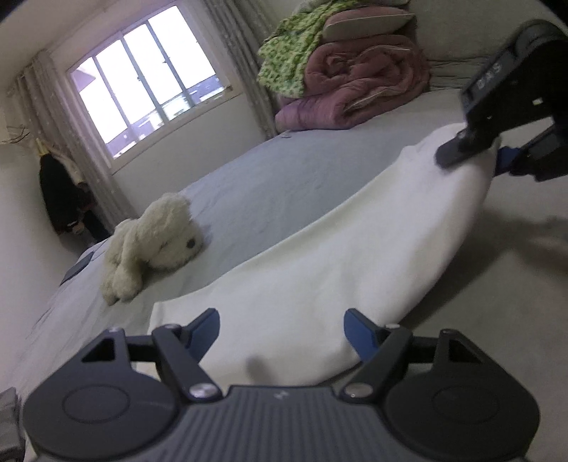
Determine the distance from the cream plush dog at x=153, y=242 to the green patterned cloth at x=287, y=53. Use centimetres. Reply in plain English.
About 89.3 cm apart.
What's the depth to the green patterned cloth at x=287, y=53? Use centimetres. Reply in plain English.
Looks like 83.1 cm.
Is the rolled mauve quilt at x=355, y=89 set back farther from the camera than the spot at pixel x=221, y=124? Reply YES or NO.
NO
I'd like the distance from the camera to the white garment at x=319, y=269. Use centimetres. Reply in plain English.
I'd say 22.6 cm.
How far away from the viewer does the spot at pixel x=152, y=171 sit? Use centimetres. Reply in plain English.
206.2 cm.
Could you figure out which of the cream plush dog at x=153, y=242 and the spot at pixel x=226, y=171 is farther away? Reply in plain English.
It's the spot at pixel x=226, y=171.
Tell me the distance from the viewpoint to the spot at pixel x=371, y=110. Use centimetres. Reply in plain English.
Maybe 73.6 cm.
